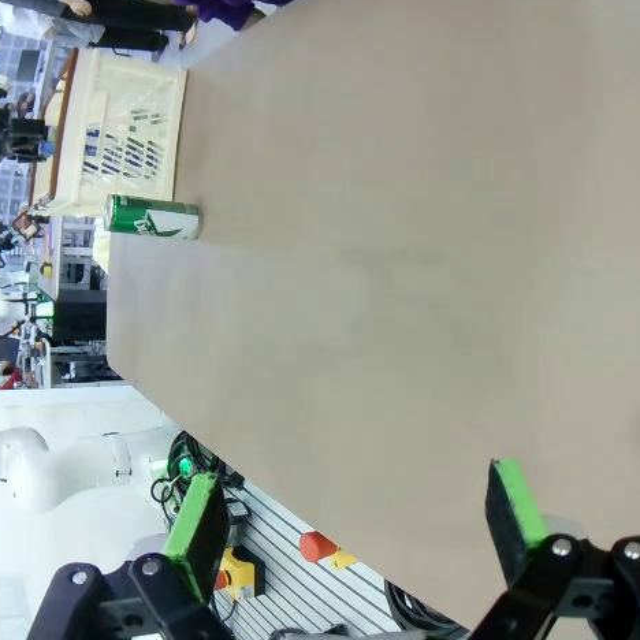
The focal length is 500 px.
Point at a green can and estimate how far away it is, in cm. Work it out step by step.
Pixel: (152, 216)
Edge pixels: (150, 236), (154, 200)
Apparent size = sqrt((154 - 150)^2 + (236 - 200)^2) = 36 px
Real size ≈ 4.6 cm
Distance = focal length * real size / apparent size = 500 * 4.6 / 36 = 63.9 cm
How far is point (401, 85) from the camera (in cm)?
35.9
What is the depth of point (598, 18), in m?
0.218
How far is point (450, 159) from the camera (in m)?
0.325
